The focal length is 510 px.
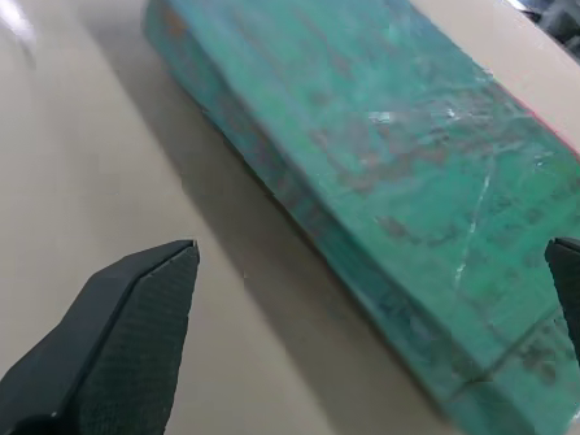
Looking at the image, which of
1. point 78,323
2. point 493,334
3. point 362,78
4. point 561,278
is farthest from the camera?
point 362,78

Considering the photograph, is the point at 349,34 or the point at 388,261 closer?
the point at 388,261

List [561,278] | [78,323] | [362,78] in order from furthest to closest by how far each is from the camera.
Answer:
[362,78]
[561,278]
[78,323]

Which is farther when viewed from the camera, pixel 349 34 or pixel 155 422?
pixel 349 34

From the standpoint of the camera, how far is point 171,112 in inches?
8.47

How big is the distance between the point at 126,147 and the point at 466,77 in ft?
0.62

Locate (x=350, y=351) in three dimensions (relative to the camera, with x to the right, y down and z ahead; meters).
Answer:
(0.021, 0.046, 0.176)

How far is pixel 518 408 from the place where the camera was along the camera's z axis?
146mm

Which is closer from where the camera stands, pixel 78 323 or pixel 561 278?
pixel 78 323

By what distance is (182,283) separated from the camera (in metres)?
0.09

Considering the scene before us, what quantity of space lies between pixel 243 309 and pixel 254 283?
0.038 feet

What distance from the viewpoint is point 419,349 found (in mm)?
164

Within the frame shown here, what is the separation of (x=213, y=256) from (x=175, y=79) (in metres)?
0.09

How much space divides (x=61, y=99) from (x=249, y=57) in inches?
2.90

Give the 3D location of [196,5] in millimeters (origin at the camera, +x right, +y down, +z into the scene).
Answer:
(-39, -89, 218)

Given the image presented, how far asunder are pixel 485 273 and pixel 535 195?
7.2 cm

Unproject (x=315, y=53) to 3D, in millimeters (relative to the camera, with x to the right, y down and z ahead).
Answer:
(12, -75, 234)

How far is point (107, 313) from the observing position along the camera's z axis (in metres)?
0.07

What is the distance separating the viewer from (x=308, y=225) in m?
0.18

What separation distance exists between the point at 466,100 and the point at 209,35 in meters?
0.14

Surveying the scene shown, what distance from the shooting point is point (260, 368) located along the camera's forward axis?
0.522ft

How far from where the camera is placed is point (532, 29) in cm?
58.8

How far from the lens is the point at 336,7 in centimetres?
27.2
